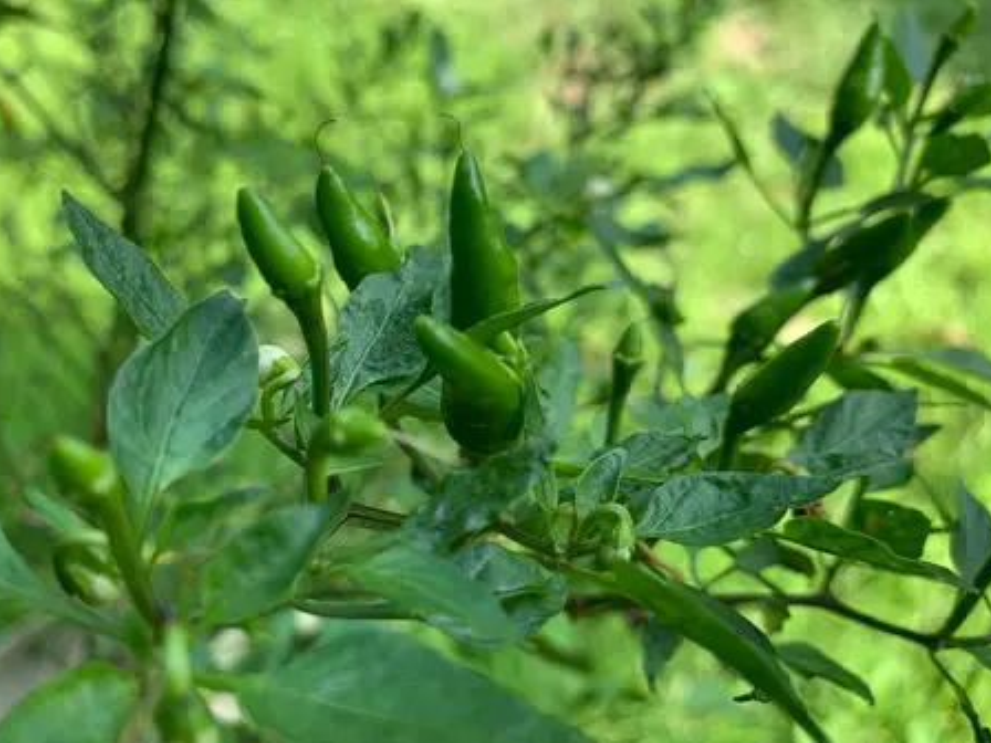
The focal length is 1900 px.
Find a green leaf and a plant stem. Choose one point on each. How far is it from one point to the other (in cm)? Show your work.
Green leaf: pixel (184, 399), depth ~ 30.5 cm
Plant stem: pixel (129, 560), depth ~ 29.1 cm
Gap in the image plane ~ 2.6 cm
Depth gap = 30.5 - 29.1 = 1.4 cm
Total distance = sqrt(gap in the image plane**2 + depth gap**2) = sqrt(2.6**2 + 1.4**2) = 3.0 cm
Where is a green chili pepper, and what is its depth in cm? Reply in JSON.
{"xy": [290, 284], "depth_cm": 32.4}
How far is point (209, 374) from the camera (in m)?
0.307
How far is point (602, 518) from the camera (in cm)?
32.7
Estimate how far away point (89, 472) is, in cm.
27.6
